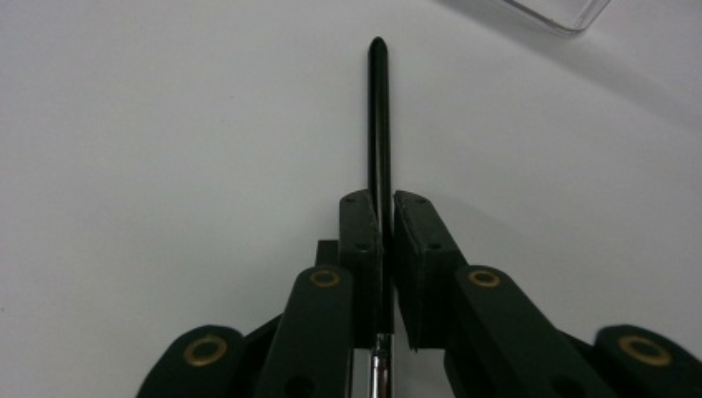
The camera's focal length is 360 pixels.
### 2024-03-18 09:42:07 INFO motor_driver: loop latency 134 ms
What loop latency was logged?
The logged loop latency was 134 ms.

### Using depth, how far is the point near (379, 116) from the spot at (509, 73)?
Around 5.2 cm.

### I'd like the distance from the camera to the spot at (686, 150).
Around 12.2 cm.

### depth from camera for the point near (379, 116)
Around 12.3 cm.

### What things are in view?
Gripper fingers, a thin black and silver rod, part of a clear item, a pale surface.

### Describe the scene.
A black two-fingered gripper reaches in from the bottom over a plain, pale surface. Between its fingers is a slender black object with a rounded tip and a shiny silver section lower down. Part of a clear, transparent item shows at the top right.

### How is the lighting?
Dim and soft, with faint shadows.

